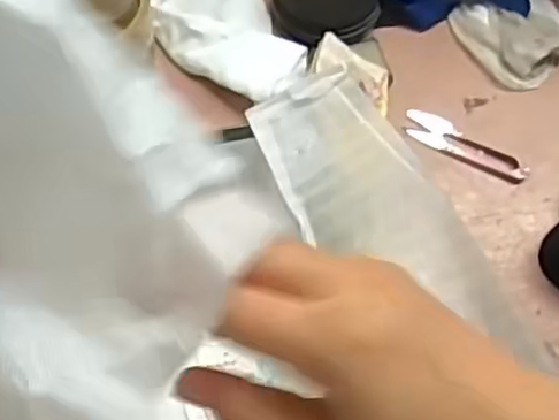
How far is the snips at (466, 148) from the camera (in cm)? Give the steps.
Edge pixels: (406, 118), (525, 178)
Actual span: about 10.9 cm
Apparent span = sqrt((525 - 406)^2 + (178 - 118)^2) = 133 px
Focal length: about 710 px
Depth = focal length * actual span / apparent span = 710 * 10.9 / 133 = 58.2 cm
